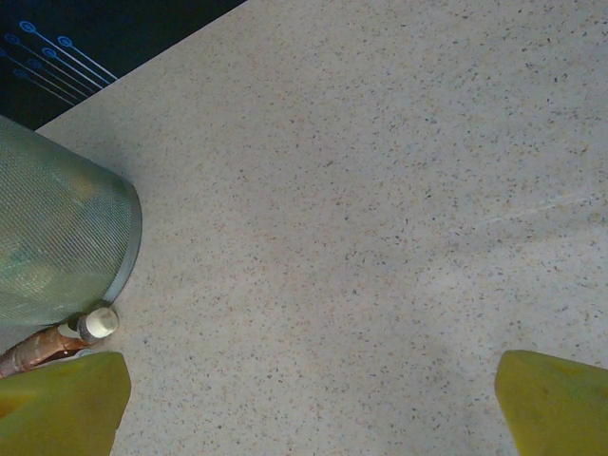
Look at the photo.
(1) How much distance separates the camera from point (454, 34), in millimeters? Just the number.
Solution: 340
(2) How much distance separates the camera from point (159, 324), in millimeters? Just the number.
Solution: 414
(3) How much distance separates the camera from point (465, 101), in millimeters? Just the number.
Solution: 318
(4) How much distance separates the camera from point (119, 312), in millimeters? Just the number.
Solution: 450
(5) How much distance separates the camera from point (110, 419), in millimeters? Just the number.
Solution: 86
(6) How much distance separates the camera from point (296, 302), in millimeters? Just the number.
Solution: 342
